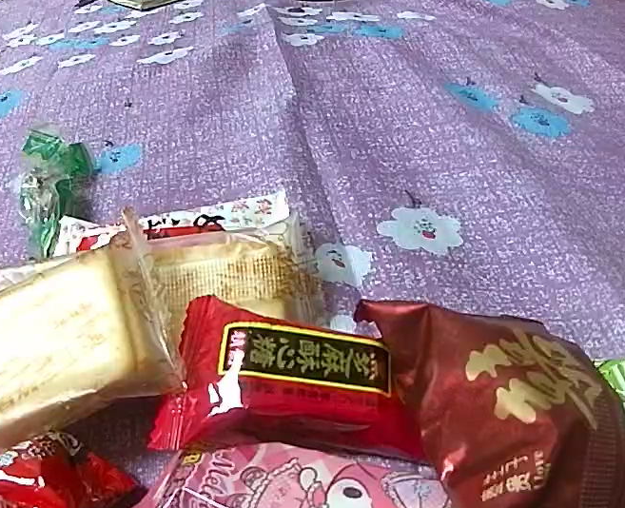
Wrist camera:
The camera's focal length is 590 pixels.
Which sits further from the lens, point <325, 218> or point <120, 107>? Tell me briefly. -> Point <120, 107> is deeper.
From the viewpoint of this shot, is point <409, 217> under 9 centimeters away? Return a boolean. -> false
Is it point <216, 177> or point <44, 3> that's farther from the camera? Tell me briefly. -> Point <44, 3>, I'd say.
